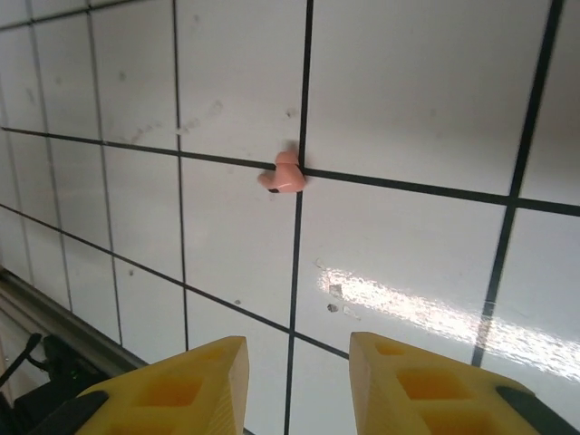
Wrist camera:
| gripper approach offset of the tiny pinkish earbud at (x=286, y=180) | 0.11 meters. |
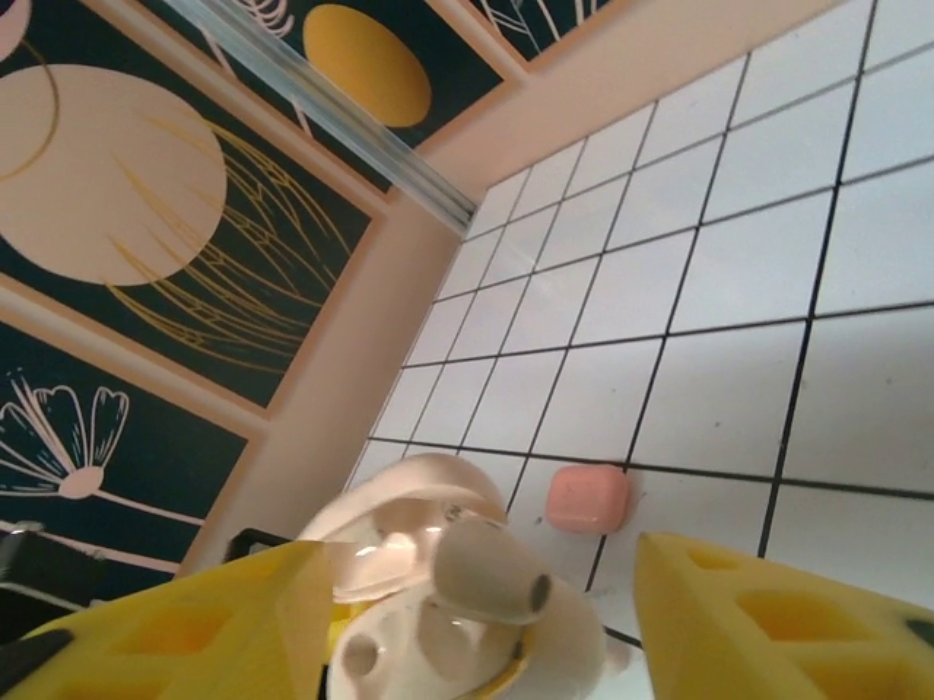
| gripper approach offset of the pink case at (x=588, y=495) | 0.22 meters. |
